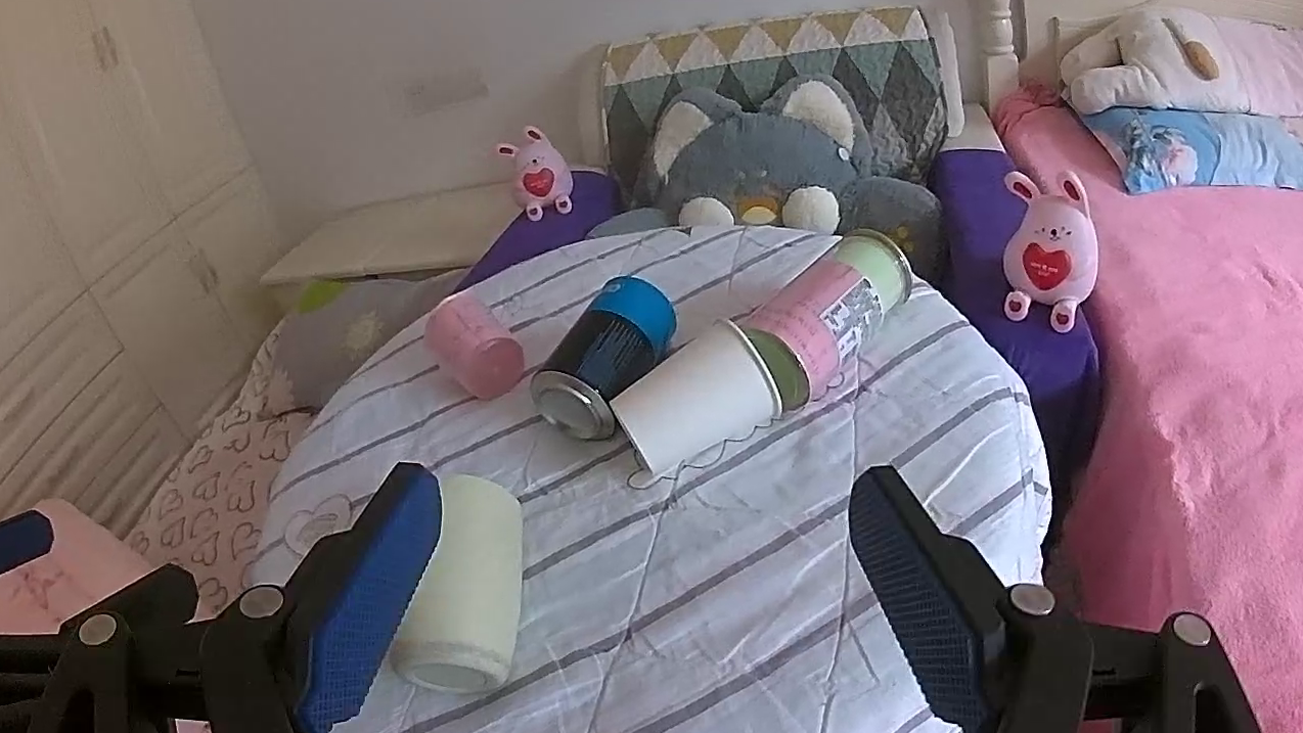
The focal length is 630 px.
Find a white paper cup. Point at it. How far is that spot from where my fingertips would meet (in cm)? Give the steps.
Where the fingertips would meet: at (648, 483), depth ≈ 12.9 cm
White paper cup: at (713, 392), depth ≈ 36.9 cm
Forward = object depth − fingertip depth = 36.9 − 12.9 = 24.0 cm
Right of the fingertips ≈ 4.0 cm
Down from the fingertips ≈ 1.2 cm
Total distance = √(forward² + right² + down²) = √(24.0² + 4.0² + 1.2²) = 24.4 cm
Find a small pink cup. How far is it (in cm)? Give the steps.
Location: (468, 340)
Edge pixels: (437, 305), (511, 389)
Apparent size = √((511 − 437)² + (389 − 305)²) = 112 px
Actual size ≈ 9.1 cm
Depth = focal length × actual size ÷ apparent size = 630 × 9.1 ÷ 112 = 51.2 cm
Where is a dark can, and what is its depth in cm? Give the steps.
Location: (622, 335)
Edge pixels: (558, 427), (652, 284)
Apparent size = √((652 − 558)² + (427 − 284)²) = 171 px
Actual size ≈ 12.6 cm
Depth = focal length × actual size ÷ apparent size = 630 × 12.6 ÷ 171 = 46.4 cm
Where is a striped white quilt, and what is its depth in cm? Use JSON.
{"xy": [713, 724], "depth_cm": 24.2}
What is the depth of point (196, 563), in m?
0.973
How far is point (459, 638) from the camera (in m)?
0.267
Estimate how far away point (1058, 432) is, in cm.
59.2
